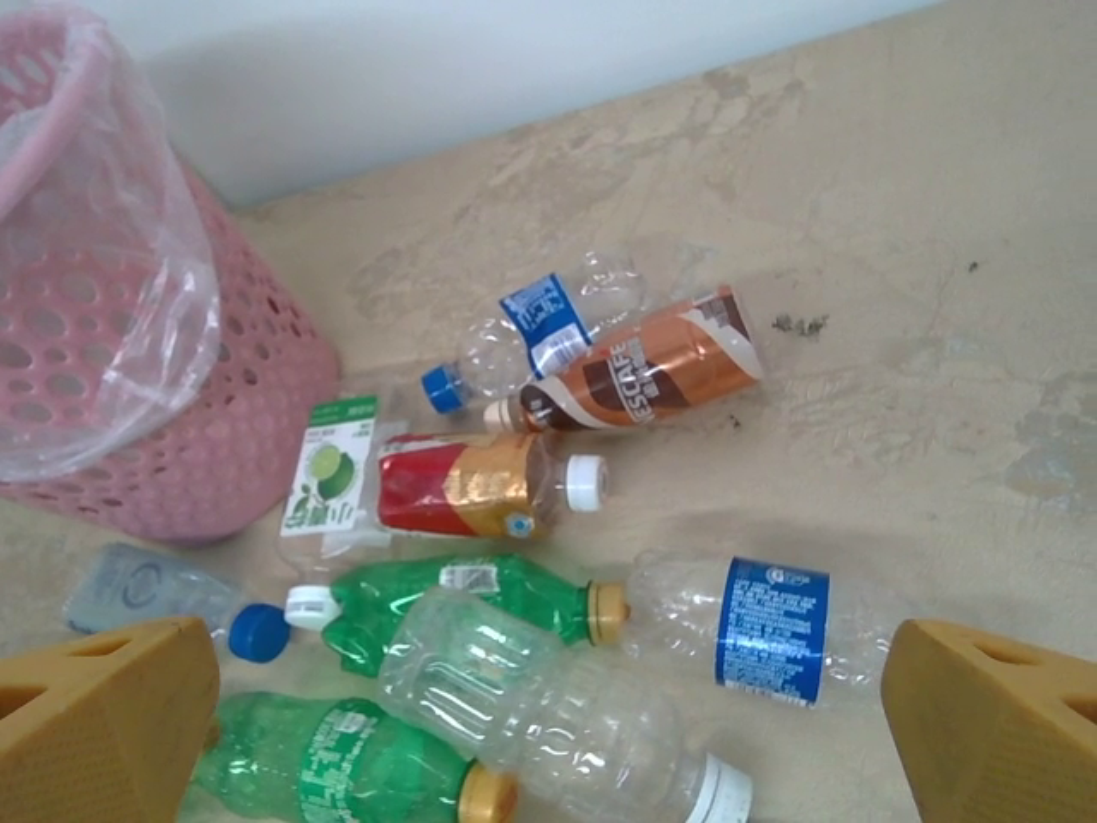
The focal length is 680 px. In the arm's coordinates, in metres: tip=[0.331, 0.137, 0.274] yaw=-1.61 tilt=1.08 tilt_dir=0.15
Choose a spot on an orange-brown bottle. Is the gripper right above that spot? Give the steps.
Orange-brown bottle: pixel (691, 355)
Going straight down, the gripper lands at: (739, 779)
Offset right in the picture ≈ 0.007 m, ignoring height (the point only appears left of the landing spot because of the viewpoint)
Offset up in the picture ≈ 0.192 m
Picture right, in the arm's axes = (cos(yaw), sin(yaw)) = (cos(-1.61), sin(-1.61)) = (-0.039, -0.999)
Picture up, in the arm's axes = (-sin(yaw), cos(yaw)) = (0.999, -0.039)
Move = offset right × picture right + offset up × picture up = 0.007 × (-0.039, -0.999) + 0.192 × (0.999, -0.039) = (0.192, -0.014) m
Target = tip + move = (0.331, 0.137) + (0.192, -0.014) = (0.523, 0.123) m
Length of the move = √(0.192² + (-0.014)²) = 0.193 m
Lined up (within 0.02 m)? 0.193 ≥ 0.02, so no
